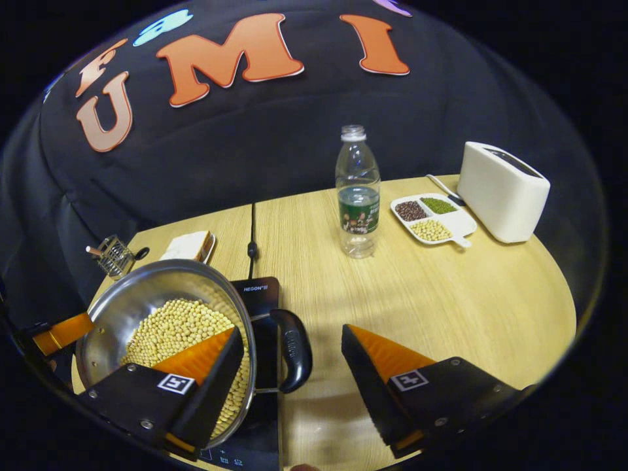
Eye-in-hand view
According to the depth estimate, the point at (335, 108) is 430 millimeters from the camera.
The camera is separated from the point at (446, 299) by 234 millimeters.
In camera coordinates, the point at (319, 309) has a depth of 261 millimeters.
